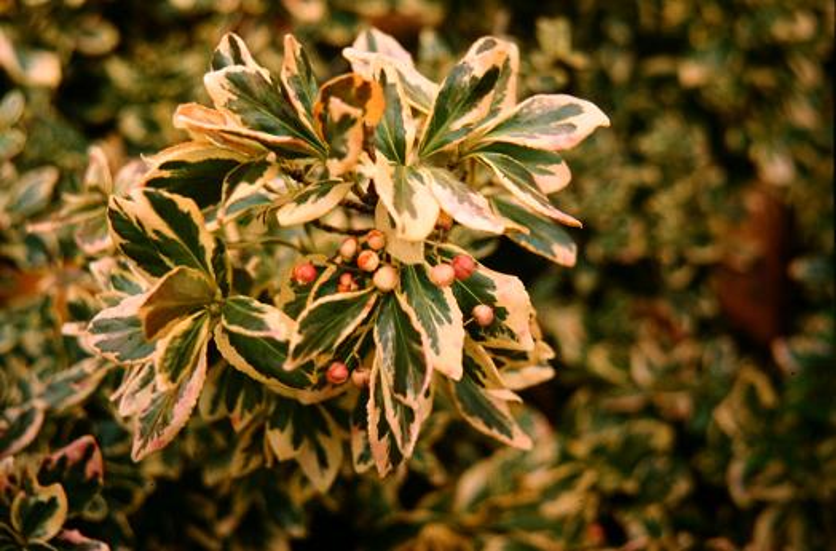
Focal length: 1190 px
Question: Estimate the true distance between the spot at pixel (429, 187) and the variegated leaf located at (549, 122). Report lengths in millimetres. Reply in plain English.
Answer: Measured point to point, the spot at pixel (429, 187) and the variegated leaf located at (549, 122) are 44 millimetres apart.

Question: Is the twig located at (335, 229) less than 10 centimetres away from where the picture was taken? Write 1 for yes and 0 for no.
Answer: 0

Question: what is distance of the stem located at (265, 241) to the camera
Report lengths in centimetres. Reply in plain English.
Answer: In camera coordinates, the stem located at (265, 241) has a depth of 37 centimetres.

